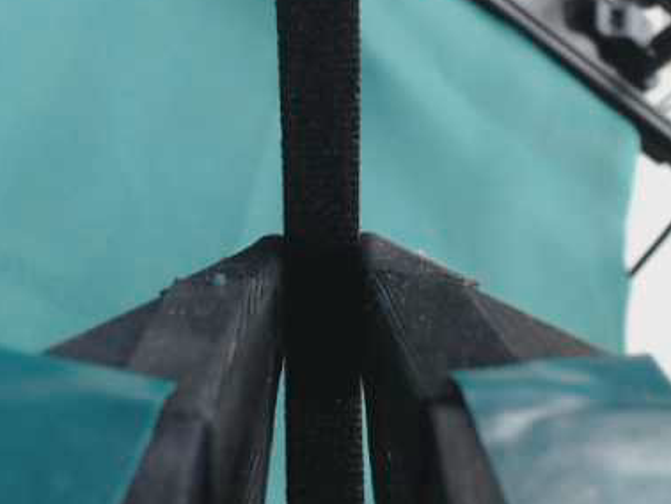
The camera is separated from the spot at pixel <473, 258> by 0.51 meters.
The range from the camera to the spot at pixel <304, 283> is 0.15 meters.
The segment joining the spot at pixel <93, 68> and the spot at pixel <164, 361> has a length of 0.35 meters.
